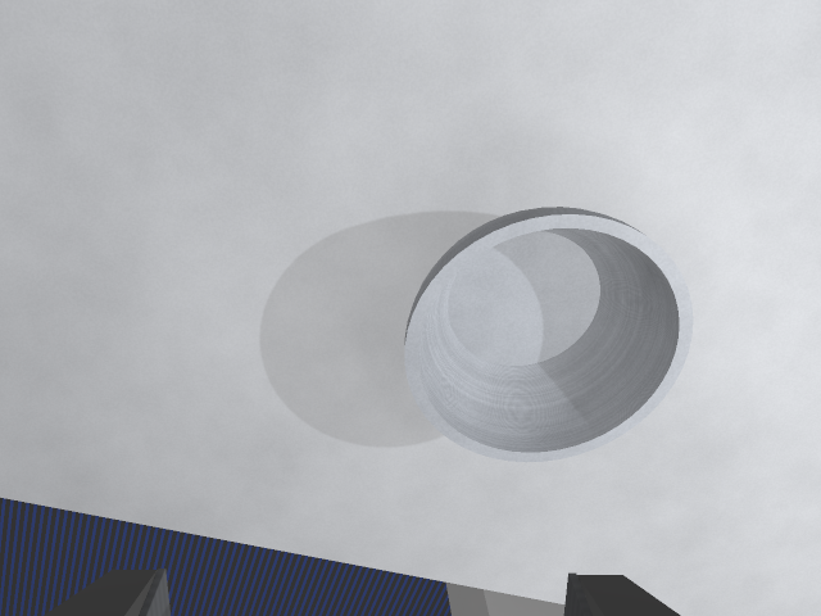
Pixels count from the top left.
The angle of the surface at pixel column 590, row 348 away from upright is 36°.
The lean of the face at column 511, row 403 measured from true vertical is 28°.
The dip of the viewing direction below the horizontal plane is 61°.
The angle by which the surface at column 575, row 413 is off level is 70°.
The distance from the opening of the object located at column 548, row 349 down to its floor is 1.2 inches.
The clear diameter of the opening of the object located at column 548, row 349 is 3.1 inches.
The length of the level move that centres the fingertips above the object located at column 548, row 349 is 2.5 inches.
